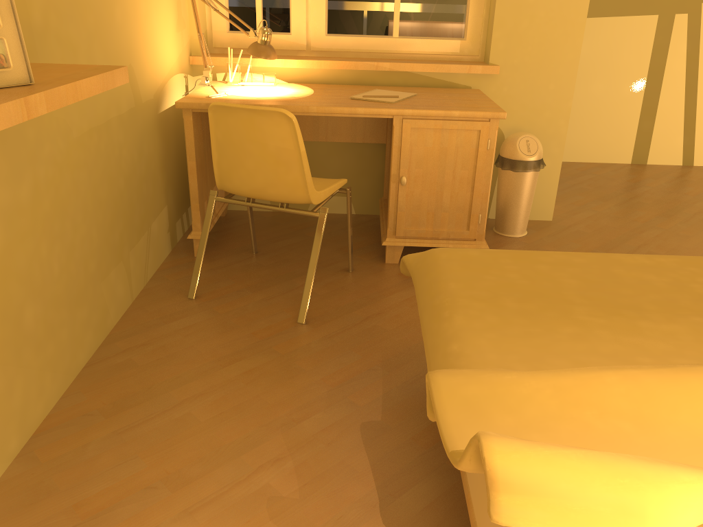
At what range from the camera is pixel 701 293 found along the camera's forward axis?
1.68 meters

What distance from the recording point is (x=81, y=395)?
1.88 m

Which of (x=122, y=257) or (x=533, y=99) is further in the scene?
(x=533, y=99)

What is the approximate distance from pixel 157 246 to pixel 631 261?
1.93 meters

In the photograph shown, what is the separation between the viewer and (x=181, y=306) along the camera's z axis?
242 centimetres

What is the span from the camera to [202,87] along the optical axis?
295 centimetres

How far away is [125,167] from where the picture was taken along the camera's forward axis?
232 centimetres

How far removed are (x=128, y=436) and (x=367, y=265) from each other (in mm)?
1412

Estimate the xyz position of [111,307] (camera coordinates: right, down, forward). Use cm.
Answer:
(-88, 16, 223)

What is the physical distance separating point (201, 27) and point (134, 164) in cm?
110

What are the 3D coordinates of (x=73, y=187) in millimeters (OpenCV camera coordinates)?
(-869, -237, 1905)

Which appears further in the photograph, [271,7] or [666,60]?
[666,60]

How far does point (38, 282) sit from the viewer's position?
1.71m

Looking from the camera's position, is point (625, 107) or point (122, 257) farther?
point (625, 107)

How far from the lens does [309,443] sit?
171 centimetres

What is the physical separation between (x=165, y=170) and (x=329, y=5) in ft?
4.07

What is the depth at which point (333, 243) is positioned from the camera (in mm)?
3075

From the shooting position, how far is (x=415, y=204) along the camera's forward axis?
9.00 ft

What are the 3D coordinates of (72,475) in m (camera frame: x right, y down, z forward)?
(-0.72, 0.55, 1.57)

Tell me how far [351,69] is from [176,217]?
1.17 metres

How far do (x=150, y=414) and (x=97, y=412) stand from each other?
156 mm

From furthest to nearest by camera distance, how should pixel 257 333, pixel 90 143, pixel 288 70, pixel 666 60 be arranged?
pixel 666 60 → pixel 288 70 → pixel 257 333 → pixel 90 143

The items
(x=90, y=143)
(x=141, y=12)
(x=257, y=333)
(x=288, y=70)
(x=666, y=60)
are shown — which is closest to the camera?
(x=90, y=143)
